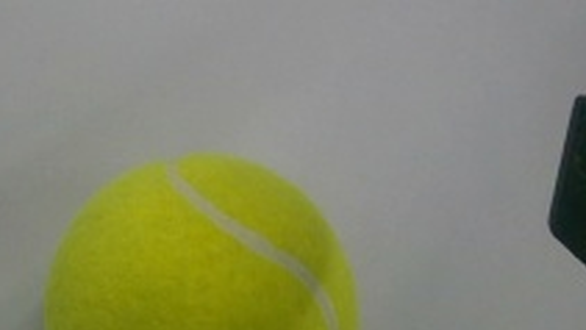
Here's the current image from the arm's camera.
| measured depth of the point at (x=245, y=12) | 204 mm |
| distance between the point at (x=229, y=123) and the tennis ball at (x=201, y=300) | 92 mm |
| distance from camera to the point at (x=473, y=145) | 219 mm |
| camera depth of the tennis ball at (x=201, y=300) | 105 mm |
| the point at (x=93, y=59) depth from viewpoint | 179 mm |
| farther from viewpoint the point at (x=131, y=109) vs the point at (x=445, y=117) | the point at (x=445, y=117) |
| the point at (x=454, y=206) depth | 208 mm |
